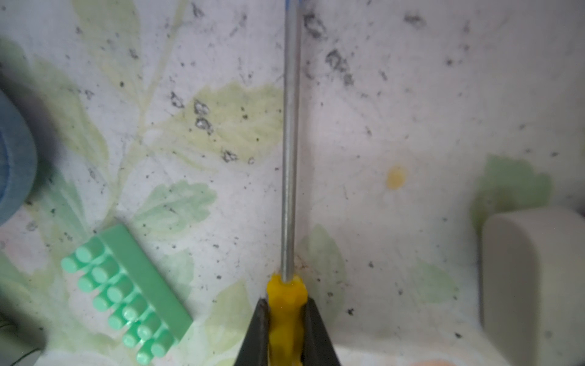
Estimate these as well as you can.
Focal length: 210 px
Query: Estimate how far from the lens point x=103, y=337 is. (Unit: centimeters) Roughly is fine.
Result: 12 cm.
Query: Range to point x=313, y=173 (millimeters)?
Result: 82 mm.
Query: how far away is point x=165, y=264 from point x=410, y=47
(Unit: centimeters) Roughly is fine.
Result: 13 cm.
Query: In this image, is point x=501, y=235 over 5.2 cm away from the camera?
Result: Yes.
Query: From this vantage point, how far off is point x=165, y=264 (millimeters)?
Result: 100 mm.
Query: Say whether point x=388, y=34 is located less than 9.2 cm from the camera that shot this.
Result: Yes.
